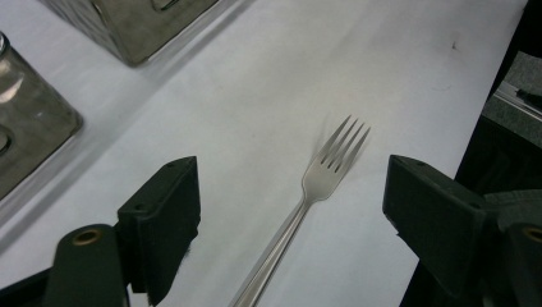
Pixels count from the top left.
**Quick one: the fork at (332, 165) nearer the lens than the spot at pixel (396, 207)? Return a boolean.**
False

**Tell me the distance from the viewpoint to the spot at pixel (471, 172).**
28 centimeters.

**What's the camera's distance to the spot at pixel (442, 197)?**
7 centimeters.

**Depth difference? the spot at pixel (187, 76) vs. the spot at pixel (27, 210).**
5 centimeters.

**The spot at pixel (45, 77) is how far from the camera?**
21 centimeters.

